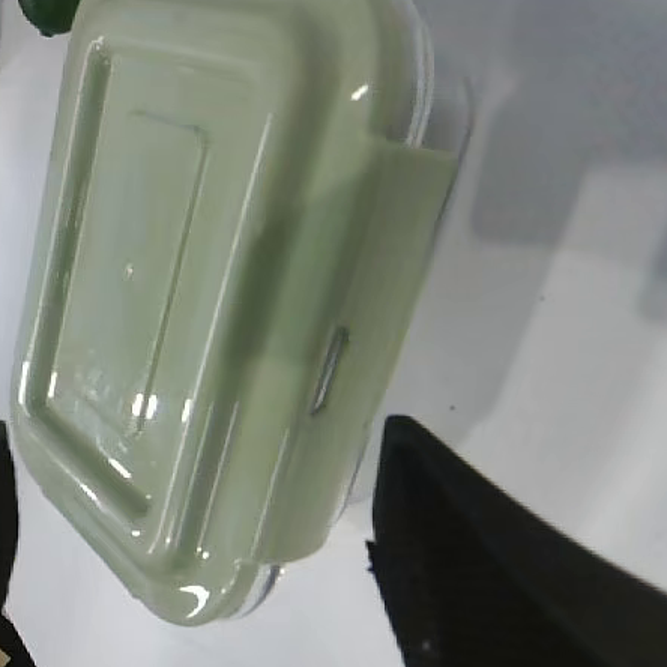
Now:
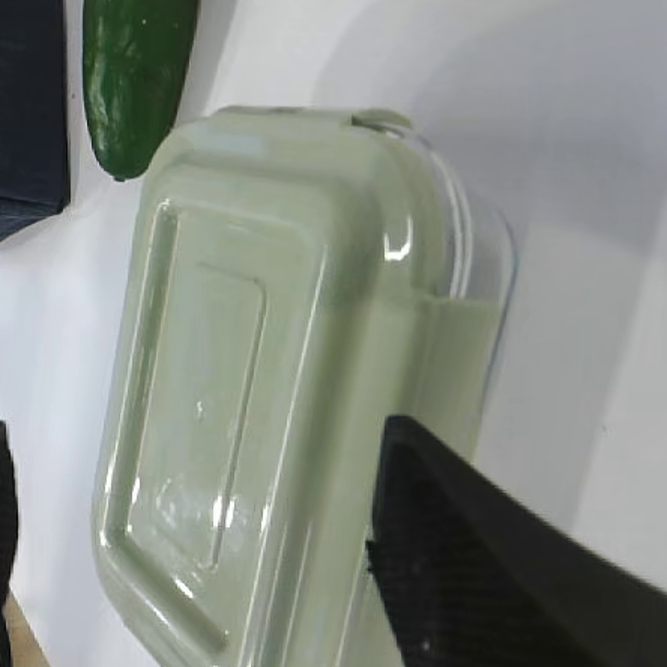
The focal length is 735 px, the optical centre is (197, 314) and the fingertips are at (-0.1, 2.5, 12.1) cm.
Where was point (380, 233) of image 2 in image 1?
[337, 70]
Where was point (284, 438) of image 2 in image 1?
[218, 299]
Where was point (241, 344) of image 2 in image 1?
[176, 200]
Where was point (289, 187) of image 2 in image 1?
[239, 19]
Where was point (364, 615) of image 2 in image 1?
[290, 477]
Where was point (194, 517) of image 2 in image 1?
[119, 386]
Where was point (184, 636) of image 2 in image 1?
[104, 502]
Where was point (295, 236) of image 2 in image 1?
[242, 76]
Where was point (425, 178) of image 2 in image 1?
[392, 8]
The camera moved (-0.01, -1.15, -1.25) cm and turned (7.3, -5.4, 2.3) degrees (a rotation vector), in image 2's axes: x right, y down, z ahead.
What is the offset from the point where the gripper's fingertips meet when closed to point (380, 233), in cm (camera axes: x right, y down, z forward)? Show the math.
Match in image 1: (337, 70)
Lens distortion: small
With the camera's turn undone = (337, 70) rotated by (-7.3, 5.4, -2.3) degrees = (396, 160)
Shift in y = 160 - 233 = -73 px
Pixels from centre = 160 - 314 = -154 px
Depth = (focal length * move down - pixels from centre * move ahead) / shift = (735 * (-1.15) - (-154) * (-1.25)) / (-73) = (-845.25 - 192.5) / (-73) = -1037.75 / (-73) = 14.2 cm
Right of the camera = (x - centre x) * depth / focal length = (380 - 197) * 14.2 / 735 = 3.5 cm
Down from the camera = (y - centre y) * depth / focal length = (233 - 314) * 14.2 / 735 = -1.6 cm
Offset = (right, down, depth) - fingertips = (3.5, -1.6, 14.2) - (-0.1, 2.5, 12.1) = (3.6, -4.1, 2.1) cm
Between the fingers? no
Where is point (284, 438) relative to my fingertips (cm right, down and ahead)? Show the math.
Match in image 1: (218, 299)
Lens distortion: small
With the camera's turn undone = (218, 299) rotated by (-7.3, 5.4, -2.3) degrees = (289, 391)
Shift in y = 391 - 438 = -47 px
Pixels from centre = 391 - 314 = 77 px
Depth = (focal length * move down - pixels from centre * move ahead) / shift = (735 * (-1.15) - 77 * (-1.25)) / (-47) = (-845.25 - (-96.25)) / (-47) = -749 / (-47) = 15.9 cm
Right of the camera = (x - centre x) * depth / focal length = (284 - 197) * 15.9 / 735 = 1.9 cm
Down from the camera = (y - centre y) * depth / focal length = (438 - 314) * 15.9 / 735 = 2.7 cm
Offset = (right, down, depth) - fingertips = (1.9, 2.7, 15.9) - (-0.1, 2.5, 12.1) = (2.0, 0.2, 3.8) cm
Between the fingers? no
